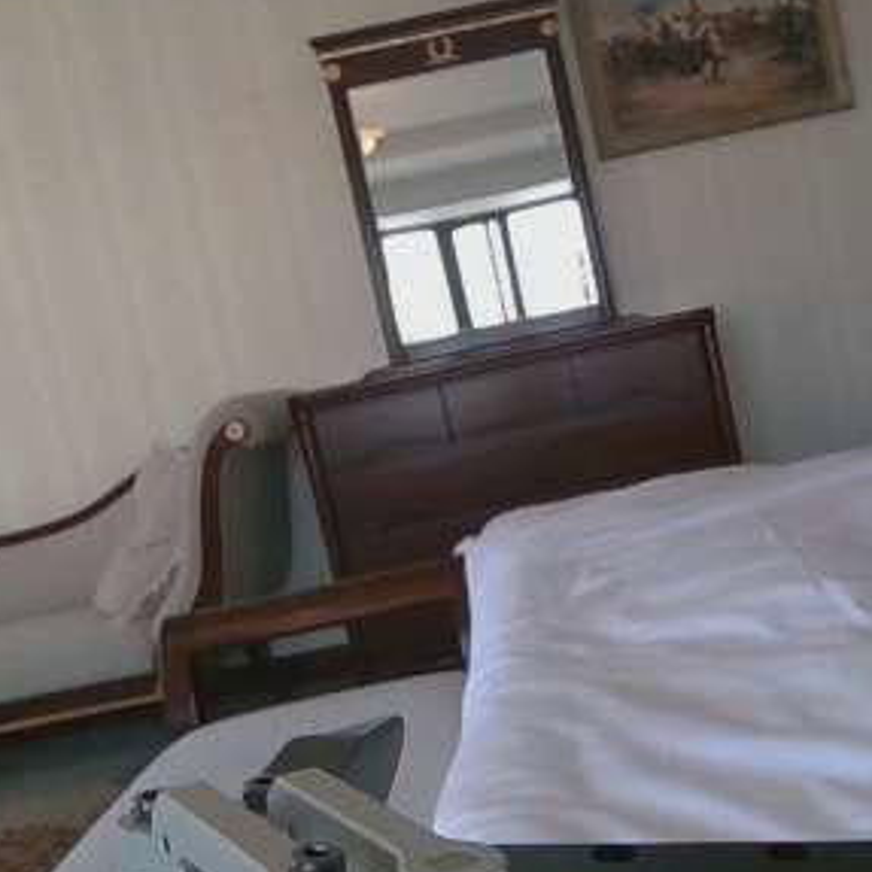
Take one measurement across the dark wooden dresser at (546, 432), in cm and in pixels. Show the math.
Actual size ≈ 112.9 cm
Endpoints: (315, 484), (727, 393)
Apparent size = √((727 - 315)² + (484 - 393)²) = 422 px
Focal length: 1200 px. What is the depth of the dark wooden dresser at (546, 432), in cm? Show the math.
Depth = focal length · actual size / apparent size = 1200 · 112.9 / 422 = 321.0 cm
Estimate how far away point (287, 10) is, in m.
3.56
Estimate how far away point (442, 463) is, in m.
3.20
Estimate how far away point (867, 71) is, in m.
3.68
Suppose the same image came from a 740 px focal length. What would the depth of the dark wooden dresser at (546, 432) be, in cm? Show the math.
Depth = focal length · actual size / apparent size = 740 · 112.9 / 422 = 198.0 cm
